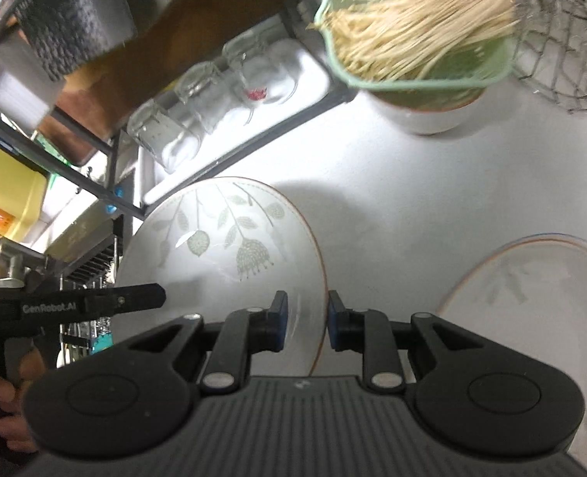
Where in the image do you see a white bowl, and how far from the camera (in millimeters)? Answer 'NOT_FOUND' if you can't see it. [426, 113], 178 millimetres
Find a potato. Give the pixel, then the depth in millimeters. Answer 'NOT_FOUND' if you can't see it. NOT_FOUND
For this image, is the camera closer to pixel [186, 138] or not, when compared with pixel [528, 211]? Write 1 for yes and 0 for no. 0
